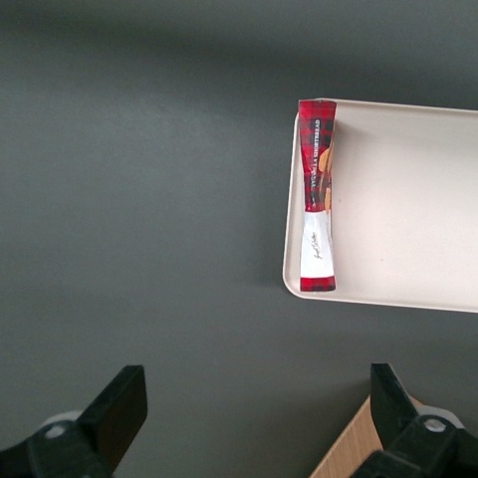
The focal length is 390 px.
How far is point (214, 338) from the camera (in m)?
0.548
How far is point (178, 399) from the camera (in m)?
0.560
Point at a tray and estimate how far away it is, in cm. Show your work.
Position in the image: (454, 201)
Endpoints: (426, 308), (442, 108)
Apparent span = sqrt((442 - 426)^2 + (308 - 108)^2) = 201 px
Real span ≈ 26.7 cm
Distance from the camera = focal length * real span / apparent span = 390 * 26.7 / 201 = 51.8 cm
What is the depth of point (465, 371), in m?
0.540
